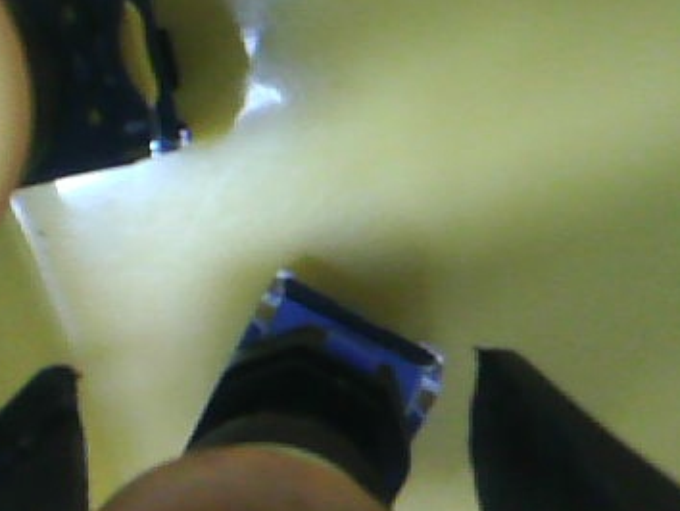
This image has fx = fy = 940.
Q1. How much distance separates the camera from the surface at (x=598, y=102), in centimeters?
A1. About 15.7 centimeters.

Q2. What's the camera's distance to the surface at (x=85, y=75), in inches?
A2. Approximately 4.7 inches.

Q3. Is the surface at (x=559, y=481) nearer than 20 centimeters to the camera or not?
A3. yes

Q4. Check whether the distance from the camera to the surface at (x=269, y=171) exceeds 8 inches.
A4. no

